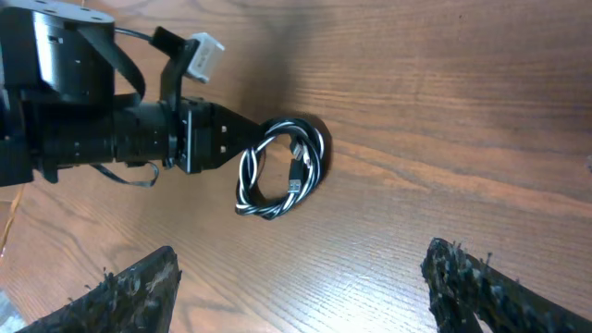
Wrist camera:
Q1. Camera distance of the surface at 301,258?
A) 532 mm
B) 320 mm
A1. B) 320 mm

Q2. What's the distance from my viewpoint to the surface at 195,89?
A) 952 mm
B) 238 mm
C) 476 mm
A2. C) 476 mm

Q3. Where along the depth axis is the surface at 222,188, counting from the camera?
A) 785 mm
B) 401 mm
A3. B) 401 mm

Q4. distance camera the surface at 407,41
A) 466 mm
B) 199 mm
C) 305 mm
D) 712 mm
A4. C) 305 mm

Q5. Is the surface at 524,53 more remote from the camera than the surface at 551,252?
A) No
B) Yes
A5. B) Yes

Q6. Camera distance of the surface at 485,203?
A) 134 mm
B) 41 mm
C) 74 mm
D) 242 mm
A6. D) 242 mm

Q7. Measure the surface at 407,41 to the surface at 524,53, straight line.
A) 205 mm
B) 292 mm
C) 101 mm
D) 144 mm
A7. C) 101 mm

